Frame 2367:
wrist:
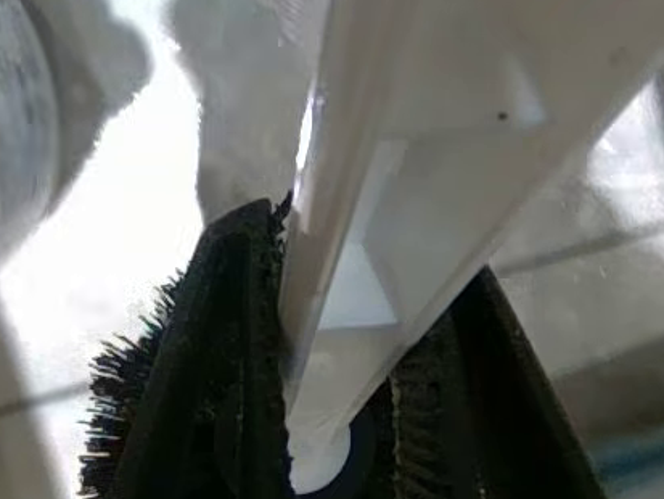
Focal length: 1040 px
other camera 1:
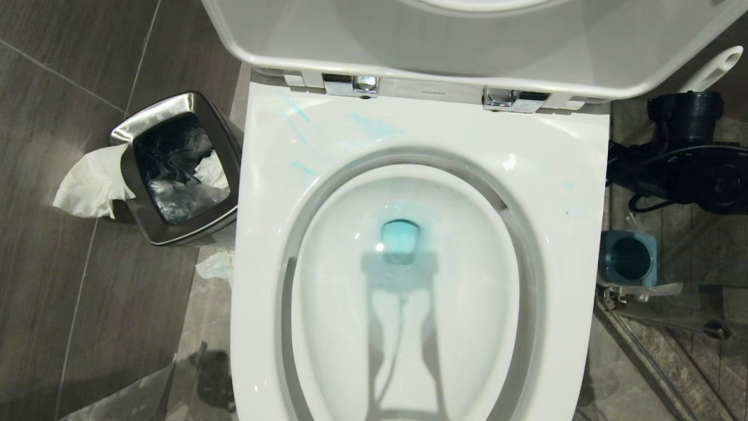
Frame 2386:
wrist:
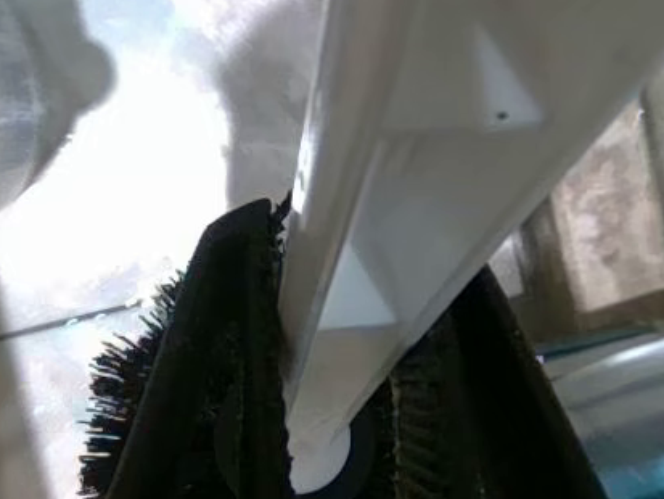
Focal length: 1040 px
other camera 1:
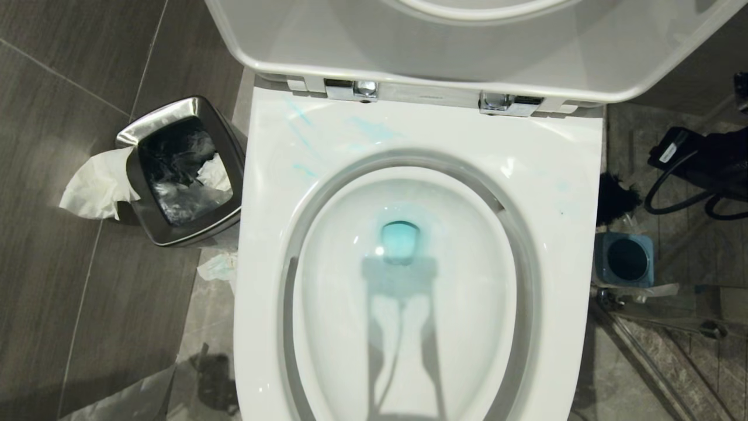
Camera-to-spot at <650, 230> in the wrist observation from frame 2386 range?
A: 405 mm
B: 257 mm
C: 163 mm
A
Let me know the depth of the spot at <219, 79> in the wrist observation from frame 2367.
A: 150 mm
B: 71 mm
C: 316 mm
C
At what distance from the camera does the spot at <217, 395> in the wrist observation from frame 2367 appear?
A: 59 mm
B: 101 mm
B
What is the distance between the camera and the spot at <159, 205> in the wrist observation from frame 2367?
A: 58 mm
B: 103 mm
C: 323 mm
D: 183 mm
C
